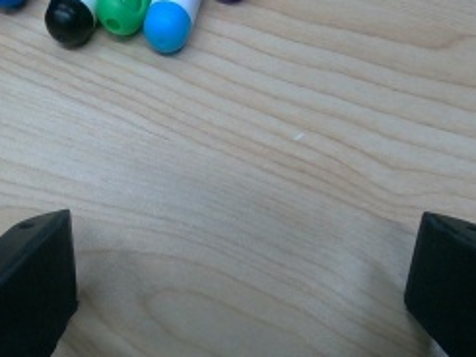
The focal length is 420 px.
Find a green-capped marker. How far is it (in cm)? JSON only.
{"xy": [119, 4], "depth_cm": 13.3}
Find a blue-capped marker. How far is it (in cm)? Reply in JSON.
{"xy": [170, 24], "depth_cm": 13.1}
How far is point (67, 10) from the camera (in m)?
0.132
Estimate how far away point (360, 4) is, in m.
0.153
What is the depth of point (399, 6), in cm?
15.2
